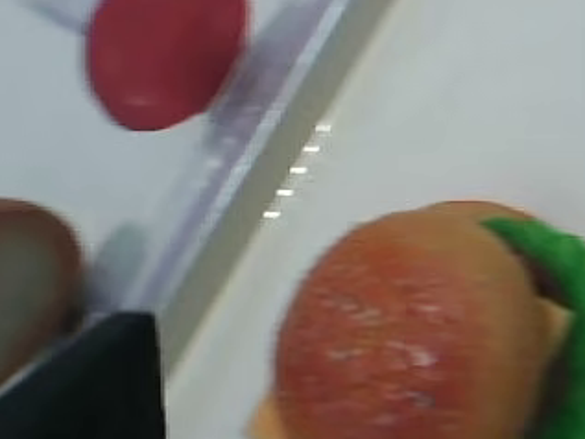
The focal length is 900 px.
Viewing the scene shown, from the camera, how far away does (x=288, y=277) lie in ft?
1.282

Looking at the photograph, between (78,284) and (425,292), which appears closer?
(425,292)

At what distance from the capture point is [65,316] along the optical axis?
17.03 inches

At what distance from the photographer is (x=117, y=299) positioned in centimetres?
43.2

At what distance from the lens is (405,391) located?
256 mm

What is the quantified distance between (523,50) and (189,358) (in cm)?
19.6

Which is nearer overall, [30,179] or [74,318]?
[74,318]

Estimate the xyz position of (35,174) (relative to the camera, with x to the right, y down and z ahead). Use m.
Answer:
(-0.127, -0.023, 0.473)

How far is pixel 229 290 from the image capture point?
0.404 meters

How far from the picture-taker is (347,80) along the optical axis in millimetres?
390

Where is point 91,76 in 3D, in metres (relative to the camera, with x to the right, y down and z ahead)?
(-0.077, -0.056, 0.363)

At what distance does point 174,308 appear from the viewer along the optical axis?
0.392 m

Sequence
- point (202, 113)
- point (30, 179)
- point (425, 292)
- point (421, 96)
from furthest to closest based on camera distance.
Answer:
point (30, 179)
point (202, 113)
point (421, 96)
point (425, 292)

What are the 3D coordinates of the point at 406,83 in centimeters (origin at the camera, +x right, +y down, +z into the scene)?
(4.8, -5.8, 37.9)

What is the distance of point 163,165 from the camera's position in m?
0.434

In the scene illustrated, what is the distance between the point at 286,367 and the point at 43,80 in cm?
26.4

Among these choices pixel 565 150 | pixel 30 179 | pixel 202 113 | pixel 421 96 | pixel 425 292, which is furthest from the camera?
pixel 30 179

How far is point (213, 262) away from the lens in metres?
0.392

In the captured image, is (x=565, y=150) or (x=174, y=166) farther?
(x=174, y=166)

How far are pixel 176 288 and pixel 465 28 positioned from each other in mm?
163

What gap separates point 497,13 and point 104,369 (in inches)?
11.73

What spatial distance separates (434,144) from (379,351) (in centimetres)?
13.2

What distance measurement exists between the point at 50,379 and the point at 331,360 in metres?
0.171
